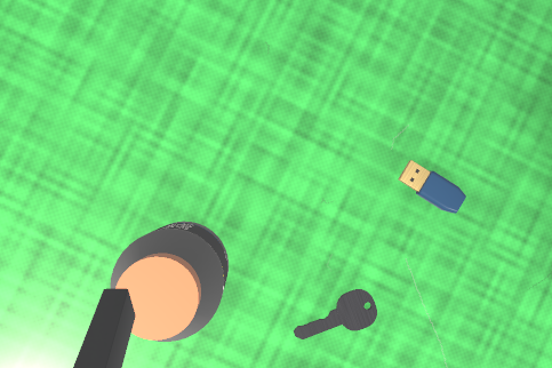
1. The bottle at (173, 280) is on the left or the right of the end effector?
To grasp the bottle at (173, 280), the jaws have to slide left.
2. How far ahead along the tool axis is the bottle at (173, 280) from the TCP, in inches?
The gripper's remaining advance to be level with the bottle at (173, 280) is 2.6 in.
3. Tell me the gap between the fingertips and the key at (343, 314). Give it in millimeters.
Right now, the key at (343, 314) is 199 mm from the gripper tips.
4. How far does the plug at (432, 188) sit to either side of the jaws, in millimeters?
Compared with the fingertips, the plug at (432, 188) sits off to the side by 50 mm to the right.
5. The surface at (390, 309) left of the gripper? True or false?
false
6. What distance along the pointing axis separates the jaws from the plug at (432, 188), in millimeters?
Measured along the approach axis, the fingertips are short of the plug at (432, 188) by 162 mm.
